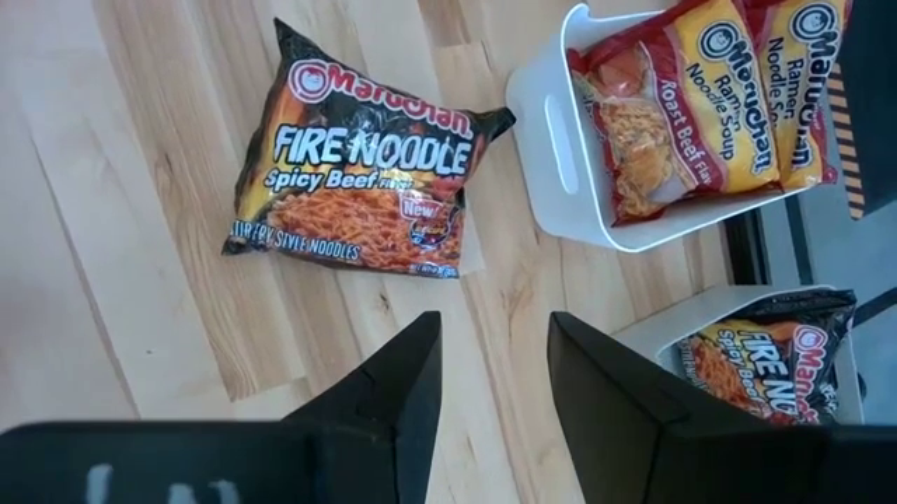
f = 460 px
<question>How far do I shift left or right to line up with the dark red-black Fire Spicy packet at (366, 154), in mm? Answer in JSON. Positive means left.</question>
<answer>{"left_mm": 56}</answer>
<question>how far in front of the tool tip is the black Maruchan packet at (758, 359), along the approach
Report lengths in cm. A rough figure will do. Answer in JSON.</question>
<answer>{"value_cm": 18}</answer>
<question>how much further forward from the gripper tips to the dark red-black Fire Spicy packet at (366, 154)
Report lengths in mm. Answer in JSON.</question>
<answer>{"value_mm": 142}</answer>
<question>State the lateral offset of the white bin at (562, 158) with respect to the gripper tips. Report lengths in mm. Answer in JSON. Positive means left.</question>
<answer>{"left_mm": -53}</answer>
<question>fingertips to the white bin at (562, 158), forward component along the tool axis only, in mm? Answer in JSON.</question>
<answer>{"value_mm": 177}</answer>
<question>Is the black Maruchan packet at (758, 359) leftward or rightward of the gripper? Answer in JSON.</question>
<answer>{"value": "right"}</answer>
